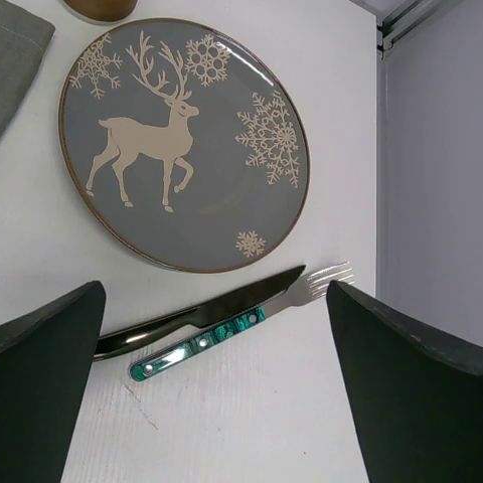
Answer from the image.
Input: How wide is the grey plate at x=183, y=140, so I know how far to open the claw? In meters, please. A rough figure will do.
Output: It measures about 0.21 m.
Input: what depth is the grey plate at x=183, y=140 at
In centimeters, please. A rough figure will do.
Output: About 33 cm from the camera.
